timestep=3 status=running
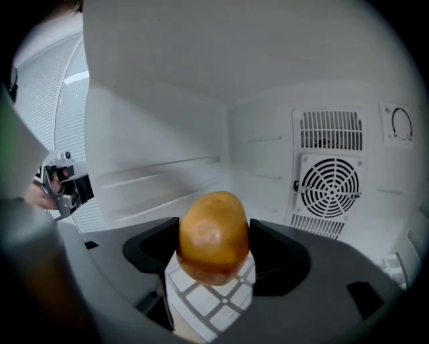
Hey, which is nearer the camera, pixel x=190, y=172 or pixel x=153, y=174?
pixel x=153, y=174
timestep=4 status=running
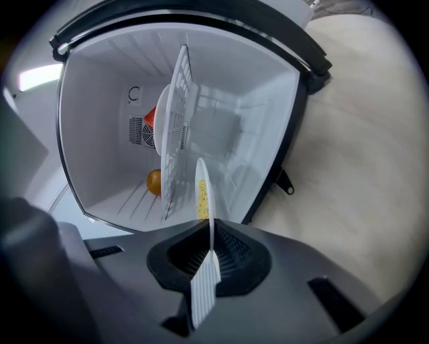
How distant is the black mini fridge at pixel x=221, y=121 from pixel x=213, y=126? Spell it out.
three centimetres
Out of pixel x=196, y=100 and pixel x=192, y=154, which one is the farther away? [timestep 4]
pixel x=192, y=154
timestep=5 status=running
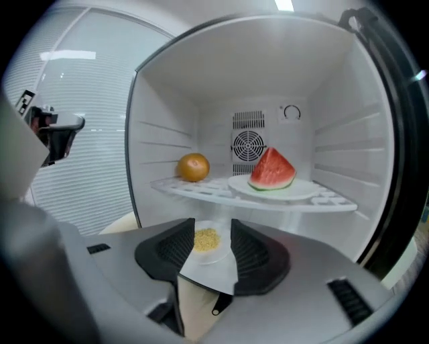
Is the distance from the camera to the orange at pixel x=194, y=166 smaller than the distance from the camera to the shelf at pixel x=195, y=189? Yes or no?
no
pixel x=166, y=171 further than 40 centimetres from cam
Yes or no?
no
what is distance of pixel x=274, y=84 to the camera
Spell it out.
seventeen centimetres
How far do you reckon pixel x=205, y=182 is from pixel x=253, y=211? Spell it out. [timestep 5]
nineteen centimetres
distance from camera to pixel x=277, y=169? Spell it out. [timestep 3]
fourteen centimetres
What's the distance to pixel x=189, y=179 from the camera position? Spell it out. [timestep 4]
thirty-eight centimetres
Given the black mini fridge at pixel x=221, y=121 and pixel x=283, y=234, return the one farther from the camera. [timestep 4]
the black mini fridge at pixel x=221, y=121
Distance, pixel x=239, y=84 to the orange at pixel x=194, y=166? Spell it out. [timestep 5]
twenty-two centimetres
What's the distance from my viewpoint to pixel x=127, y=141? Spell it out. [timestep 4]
twenty-eight centimetres
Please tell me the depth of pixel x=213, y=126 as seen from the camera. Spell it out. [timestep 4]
thirty-one centimetres
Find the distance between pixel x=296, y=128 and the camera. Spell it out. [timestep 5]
twenty-one centimetres
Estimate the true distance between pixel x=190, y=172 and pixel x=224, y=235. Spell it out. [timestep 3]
ten centimetres
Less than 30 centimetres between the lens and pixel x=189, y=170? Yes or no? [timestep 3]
yes
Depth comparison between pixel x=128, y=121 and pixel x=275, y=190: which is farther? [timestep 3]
pixel x=275, y=190
